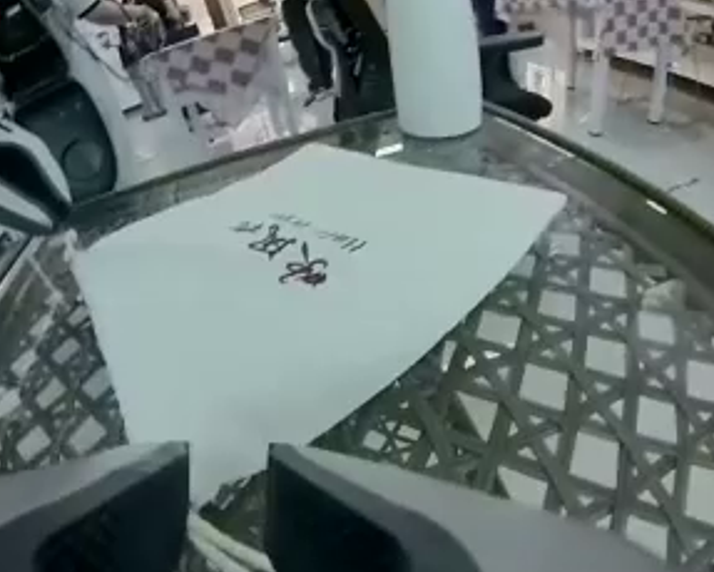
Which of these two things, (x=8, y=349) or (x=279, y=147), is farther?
(x=279, y=147)

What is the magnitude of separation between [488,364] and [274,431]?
0.387 ft

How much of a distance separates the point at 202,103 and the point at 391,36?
4.536ft

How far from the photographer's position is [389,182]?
33.4 cm

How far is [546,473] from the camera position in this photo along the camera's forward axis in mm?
163

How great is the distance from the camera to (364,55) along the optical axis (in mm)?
921

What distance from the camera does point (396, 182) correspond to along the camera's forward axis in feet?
1.09

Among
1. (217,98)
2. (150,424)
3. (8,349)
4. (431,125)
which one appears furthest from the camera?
(217,98)

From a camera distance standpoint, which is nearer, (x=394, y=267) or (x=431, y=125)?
(x=394, y=267)

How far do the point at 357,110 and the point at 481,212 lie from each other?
86.1 cm

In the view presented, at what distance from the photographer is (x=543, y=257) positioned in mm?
266

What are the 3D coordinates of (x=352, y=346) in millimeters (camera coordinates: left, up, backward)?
(2, -35, -218)

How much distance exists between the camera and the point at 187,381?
203mm

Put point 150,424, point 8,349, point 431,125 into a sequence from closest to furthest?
point 150,424 < point 8,349 < point 431,125

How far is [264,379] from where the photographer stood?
20.4 centimetres

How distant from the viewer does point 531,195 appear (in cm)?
30.6

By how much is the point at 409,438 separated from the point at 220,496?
0.09 m

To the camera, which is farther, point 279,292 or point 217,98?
point 217,98

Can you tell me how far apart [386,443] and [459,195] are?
0.21 meters

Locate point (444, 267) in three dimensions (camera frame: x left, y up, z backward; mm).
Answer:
(-58, 12, -258)

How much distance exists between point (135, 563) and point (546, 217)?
0.31m

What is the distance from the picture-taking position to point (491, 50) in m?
0.80

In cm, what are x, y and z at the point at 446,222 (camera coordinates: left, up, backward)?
(-6.8, 4.6, -28.9)
